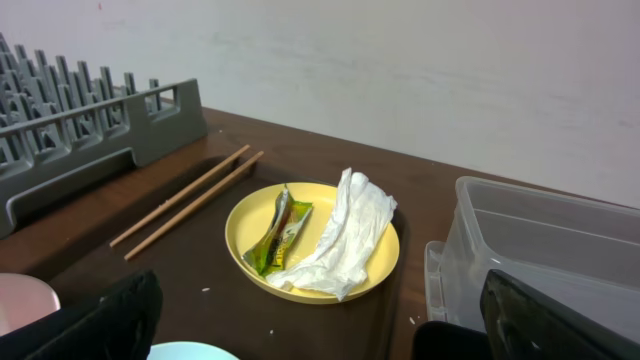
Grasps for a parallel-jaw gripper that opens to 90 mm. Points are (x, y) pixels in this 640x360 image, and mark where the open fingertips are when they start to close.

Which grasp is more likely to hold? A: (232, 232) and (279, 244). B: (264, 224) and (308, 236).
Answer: B

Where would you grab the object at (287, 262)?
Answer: [[263, 221], [313, 232]]

